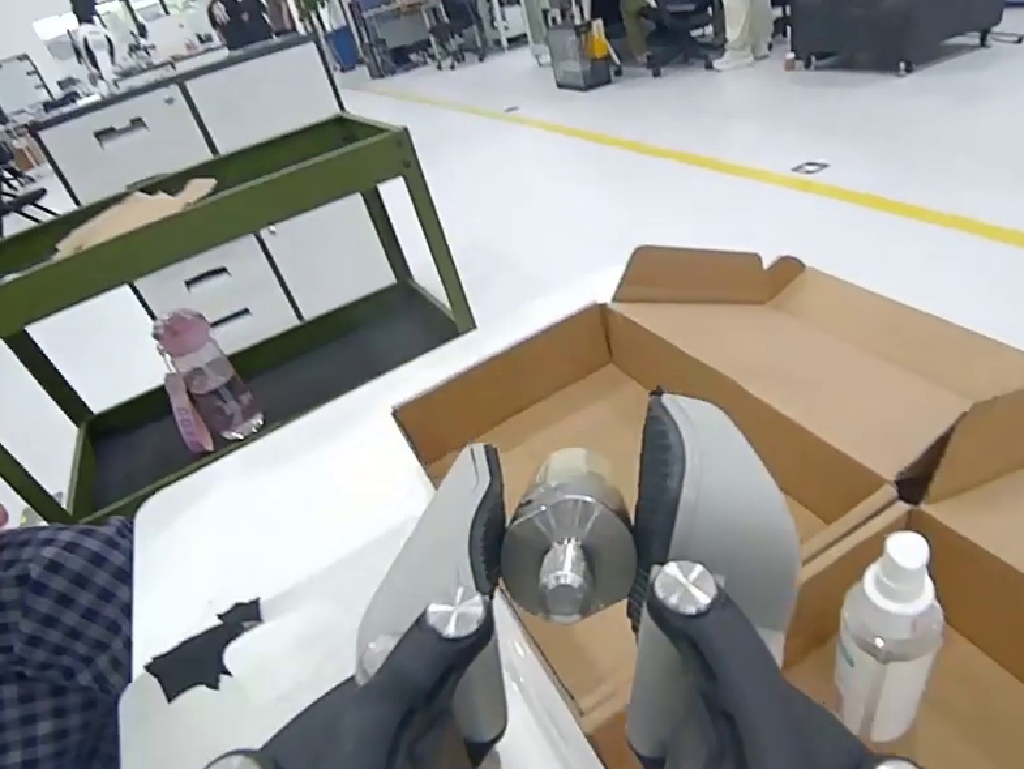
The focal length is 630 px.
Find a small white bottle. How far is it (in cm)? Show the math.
Location: (890, 615)
Endpoints: (841, 630), (940, 642)
Span in the image = √((940 - 841)² + (642 - 630)²) = 100 px
Physical span ≈ 4.0 cm
Depth = focal length × physical span / span in the image = 630 × 4.0 / 100 = 25.2 cm
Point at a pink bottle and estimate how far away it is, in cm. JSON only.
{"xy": [228, 409], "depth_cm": 102.7}
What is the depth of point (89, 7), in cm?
492.4
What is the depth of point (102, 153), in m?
1.55
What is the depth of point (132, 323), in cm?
276.9
